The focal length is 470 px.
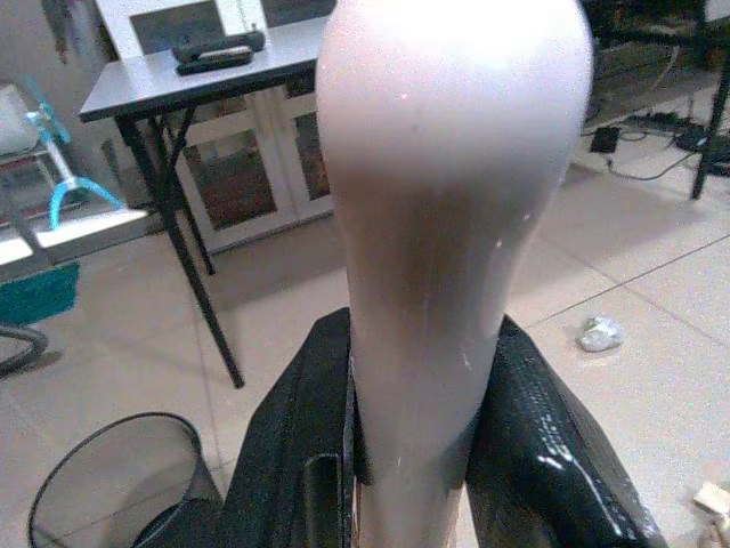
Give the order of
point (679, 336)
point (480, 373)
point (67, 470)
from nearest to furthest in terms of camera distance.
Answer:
point (480, 373)
point (67, 470)
point (679, 336)

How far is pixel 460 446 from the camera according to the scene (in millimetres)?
70

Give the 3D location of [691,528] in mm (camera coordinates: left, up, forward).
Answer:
(-503, -396, 715)

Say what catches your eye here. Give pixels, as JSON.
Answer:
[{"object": "handle", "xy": [439, 228]}]

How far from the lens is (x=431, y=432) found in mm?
65

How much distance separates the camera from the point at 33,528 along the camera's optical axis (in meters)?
0.725

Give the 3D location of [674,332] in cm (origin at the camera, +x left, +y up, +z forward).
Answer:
(-67.6, -13.2, 101.2)

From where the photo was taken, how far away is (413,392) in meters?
0.061

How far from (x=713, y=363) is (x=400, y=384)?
113.0 cm

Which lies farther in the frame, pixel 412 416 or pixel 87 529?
pixel 87 529

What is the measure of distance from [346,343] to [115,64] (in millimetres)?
1328

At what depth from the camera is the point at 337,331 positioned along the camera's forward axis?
72mm

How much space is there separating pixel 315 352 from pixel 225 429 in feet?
3.385

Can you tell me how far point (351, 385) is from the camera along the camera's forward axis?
6.6cm

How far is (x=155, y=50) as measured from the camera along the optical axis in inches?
48.43

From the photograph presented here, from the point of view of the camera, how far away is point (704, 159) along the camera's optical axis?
4.482ft

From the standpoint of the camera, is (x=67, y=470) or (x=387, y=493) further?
(x=67, y=470)

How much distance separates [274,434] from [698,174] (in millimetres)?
1710
